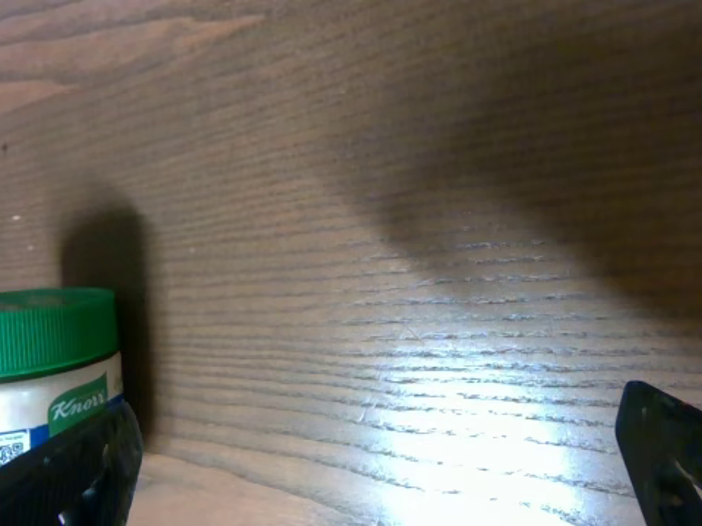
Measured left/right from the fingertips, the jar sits 12.1 cm to the left.
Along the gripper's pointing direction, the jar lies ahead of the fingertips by 6.0 cm.
